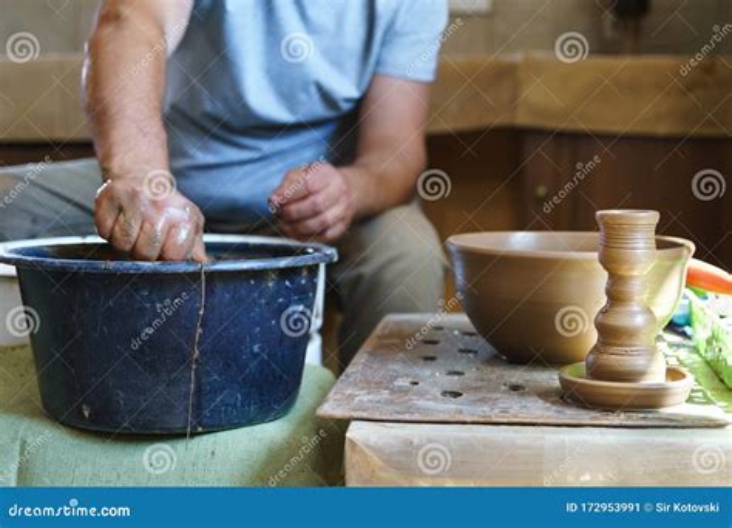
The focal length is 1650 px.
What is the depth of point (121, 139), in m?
1.726
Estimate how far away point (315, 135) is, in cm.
216.1
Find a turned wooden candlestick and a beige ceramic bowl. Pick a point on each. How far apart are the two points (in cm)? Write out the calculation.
Turned wooden candlestick: at (626, 301), depth ~ 142.0 cm
Beige ceramic bowl: at (549, 291), depth ~ 152.1 cm
Difference across the image ~ 5.6 cm
Depth difference = 152.1 - 142.0 = 10.1 cm
Total distance = sqrt(difference across the image**2 + depth difference**2) = sqrt(5.6**2 + 10.1**2) = 11.5 cm
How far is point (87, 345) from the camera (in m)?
1.473
